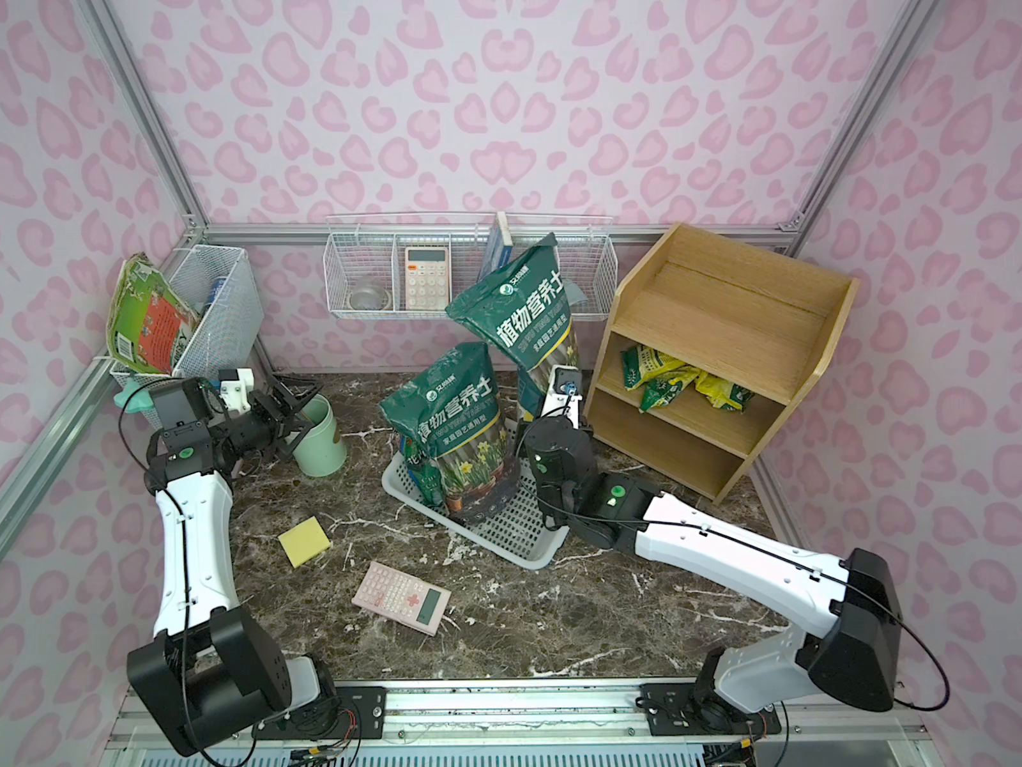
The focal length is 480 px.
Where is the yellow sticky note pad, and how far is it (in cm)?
(301, 544), 93.6 cm
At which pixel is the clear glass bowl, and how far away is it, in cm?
(361, 299), 98.4 cm
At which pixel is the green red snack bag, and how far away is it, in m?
(147, 324), 0.744 m
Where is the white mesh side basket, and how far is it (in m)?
(228, 296), 0.890 m
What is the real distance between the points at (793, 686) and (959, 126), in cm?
79.5
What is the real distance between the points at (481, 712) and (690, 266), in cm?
89.6
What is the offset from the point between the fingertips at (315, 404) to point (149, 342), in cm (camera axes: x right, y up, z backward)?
-25.5, 9.7, 1.6
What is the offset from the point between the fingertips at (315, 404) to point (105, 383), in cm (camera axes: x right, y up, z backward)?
-27.5, 2.9, 8.0
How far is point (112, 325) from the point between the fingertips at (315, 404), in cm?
29.1
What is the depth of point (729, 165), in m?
0.89
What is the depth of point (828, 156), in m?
0.86
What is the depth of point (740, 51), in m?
0.76
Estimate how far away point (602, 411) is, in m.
1.13
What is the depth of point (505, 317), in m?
0.67
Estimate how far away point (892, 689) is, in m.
0.42
